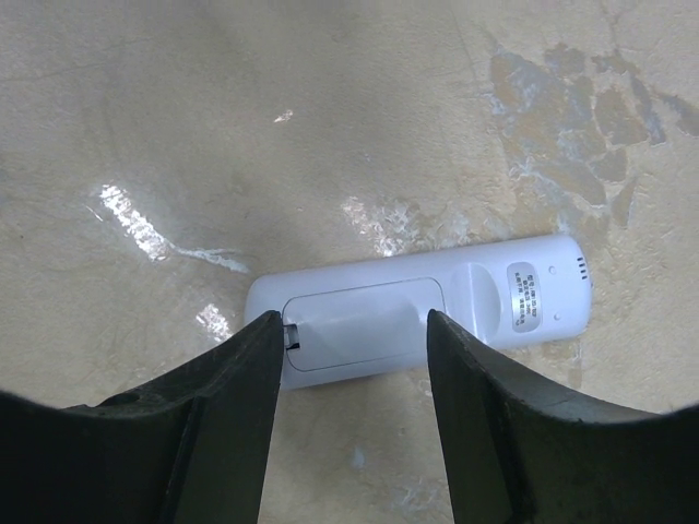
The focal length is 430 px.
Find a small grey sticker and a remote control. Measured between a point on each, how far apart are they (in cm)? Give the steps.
Small grey sticker: pixel (526, 296), depth ≈ 16.8 cm
Remote control: pixel (481, 296), depth ≈ 16.7 cm
Gap across the image ≈ 1.9 cm
Depth gap = 16.8 - 16.7 = 0.1 cm
Straight-line distance = sqrt(gap across the image^2 + depth gap^2) = sqrt(1.9^2 + 0.1^2) = 1.9 cm
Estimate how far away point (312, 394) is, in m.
0.180
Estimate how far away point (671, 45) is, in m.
0.198
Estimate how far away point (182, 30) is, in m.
0.169
